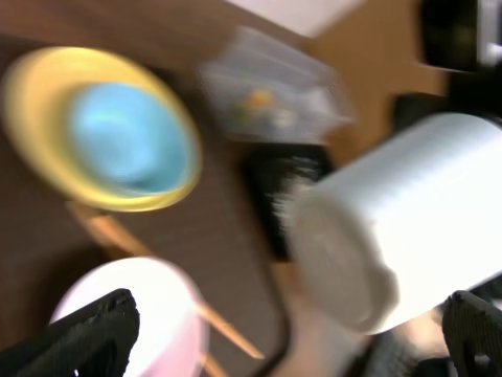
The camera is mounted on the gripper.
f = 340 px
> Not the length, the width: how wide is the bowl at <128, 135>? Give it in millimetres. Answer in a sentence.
I'd estimate 130 millimetres.
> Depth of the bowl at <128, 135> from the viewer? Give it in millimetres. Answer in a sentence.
Its depth is about 366 millimetres.
